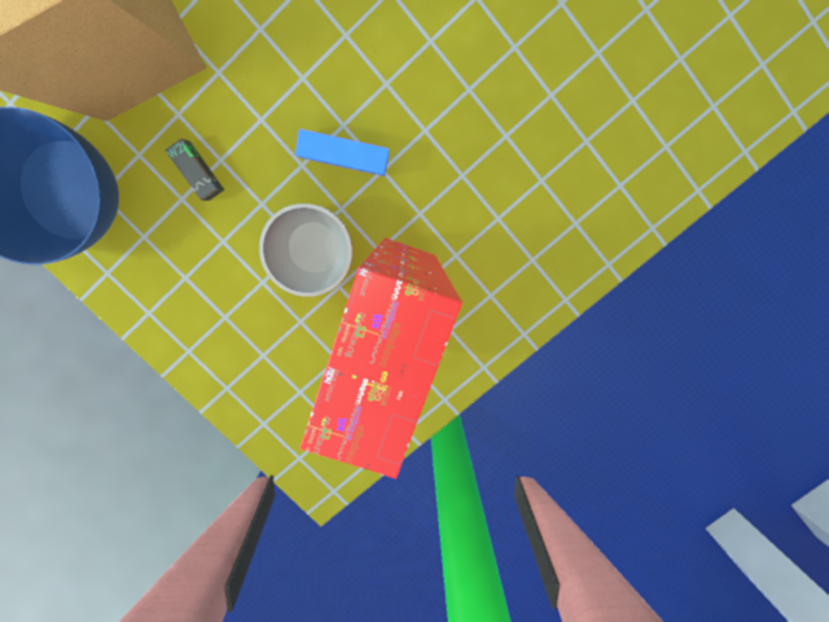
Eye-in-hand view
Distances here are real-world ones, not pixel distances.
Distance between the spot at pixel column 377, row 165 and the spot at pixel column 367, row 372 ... 0.252 m
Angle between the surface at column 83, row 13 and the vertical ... 0 degrees
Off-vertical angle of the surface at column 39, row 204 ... 90 degrees
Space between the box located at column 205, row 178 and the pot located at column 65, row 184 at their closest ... 0.051 m
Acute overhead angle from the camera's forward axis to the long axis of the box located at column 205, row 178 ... 30 degrees
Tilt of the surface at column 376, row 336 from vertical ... 90 degrees
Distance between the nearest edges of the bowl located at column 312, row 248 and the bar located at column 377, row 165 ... 0.040 m
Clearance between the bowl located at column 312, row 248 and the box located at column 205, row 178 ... 0.060 m
